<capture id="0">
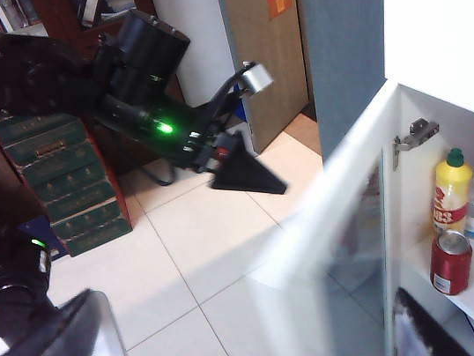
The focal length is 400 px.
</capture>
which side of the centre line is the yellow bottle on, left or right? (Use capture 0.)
Right.

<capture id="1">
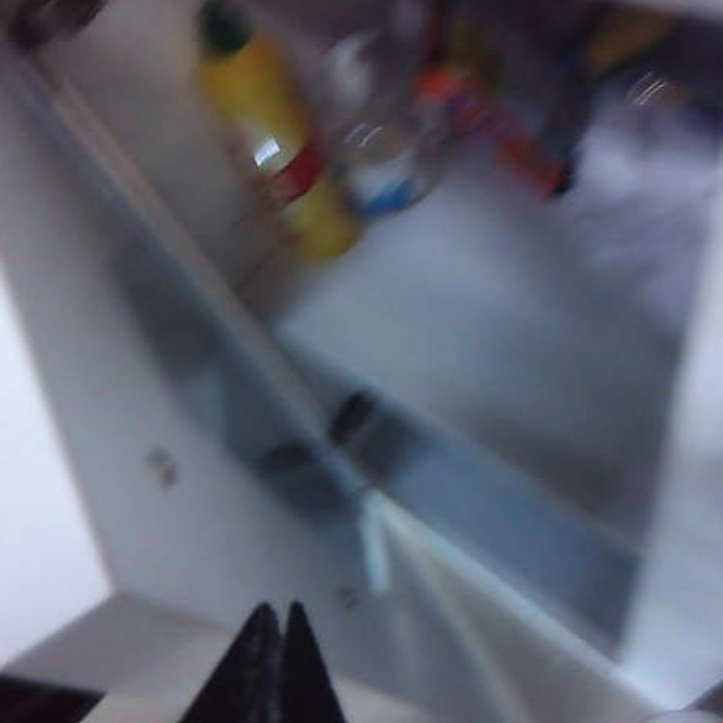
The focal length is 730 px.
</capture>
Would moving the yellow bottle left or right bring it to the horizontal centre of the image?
Right.

